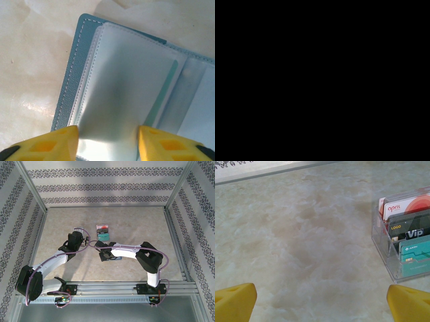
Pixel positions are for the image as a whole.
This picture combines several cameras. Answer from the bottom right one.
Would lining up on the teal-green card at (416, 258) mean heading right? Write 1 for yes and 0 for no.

1

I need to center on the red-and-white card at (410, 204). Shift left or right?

right

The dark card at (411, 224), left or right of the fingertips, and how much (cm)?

right by 14.1 cm

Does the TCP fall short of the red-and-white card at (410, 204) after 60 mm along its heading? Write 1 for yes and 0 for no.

1

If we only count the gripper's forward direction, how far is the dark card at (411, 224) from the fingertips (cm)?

12.7 cm

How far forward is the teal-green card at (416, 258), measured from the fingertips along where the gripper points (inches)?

4.0 in

